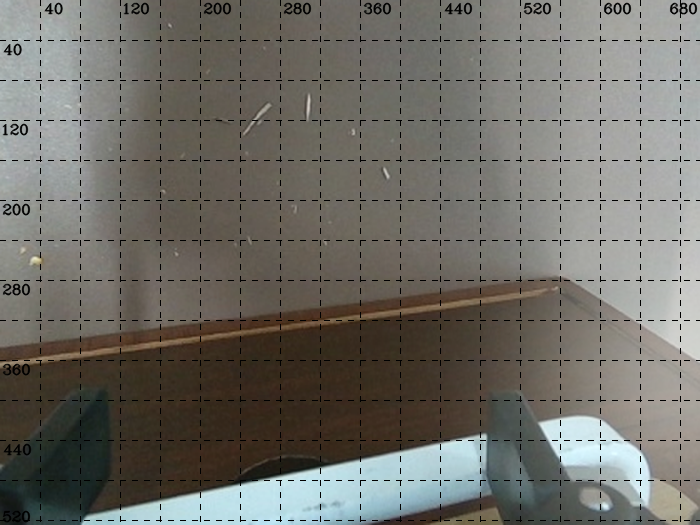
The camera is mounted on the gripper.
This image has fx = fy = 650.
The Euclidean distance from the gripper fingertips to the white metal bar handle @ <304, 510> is 3 cm.
